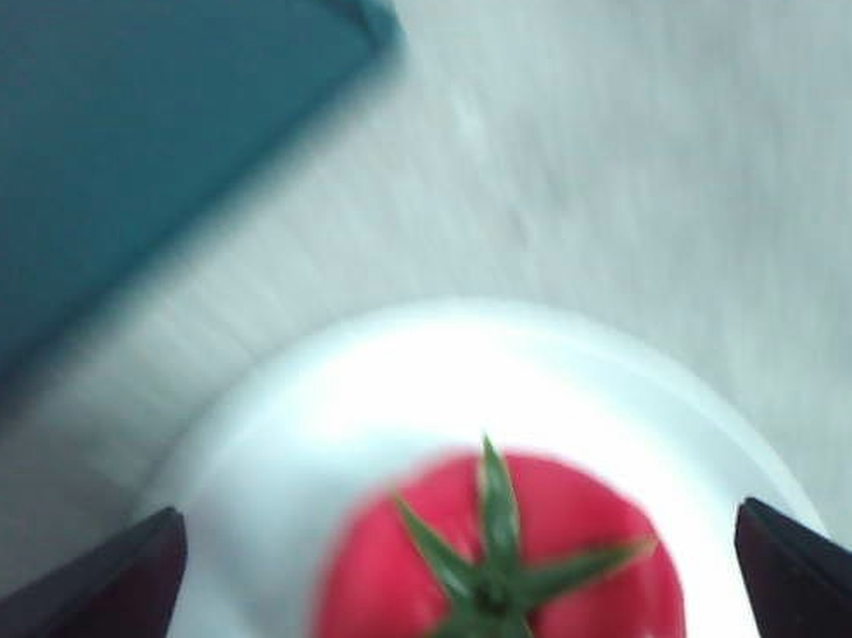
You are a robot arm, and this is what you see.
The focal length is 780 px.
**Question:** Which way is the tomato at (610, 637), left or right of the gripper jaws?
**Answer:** right

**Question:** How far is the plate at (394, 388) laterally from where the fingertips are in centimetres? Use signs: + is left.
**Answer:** 2.2

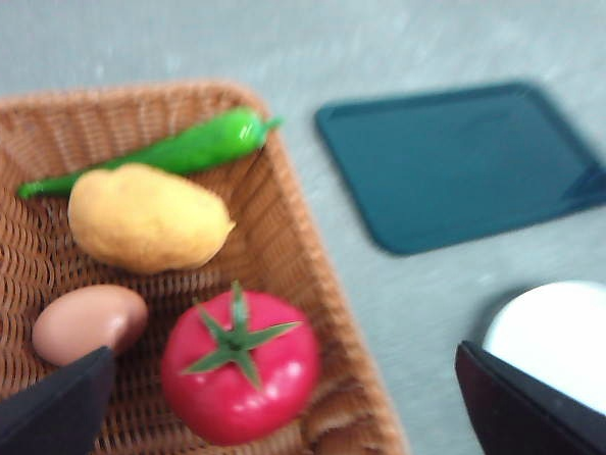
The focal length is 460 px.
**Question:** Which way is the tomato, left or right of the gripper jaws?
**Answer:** left

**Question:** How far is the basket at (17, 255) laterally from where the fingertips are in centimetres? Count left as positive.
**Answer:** 16.0

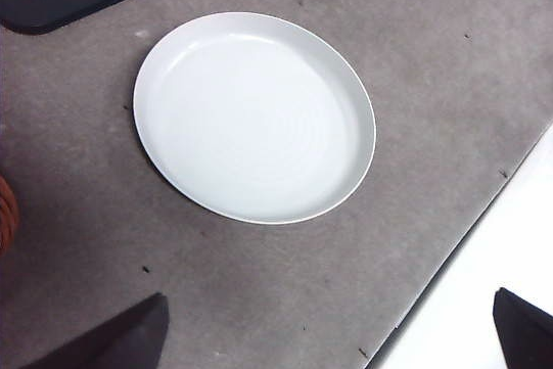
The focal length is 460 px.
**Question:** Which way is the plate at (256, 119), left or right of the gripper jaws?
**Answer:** left

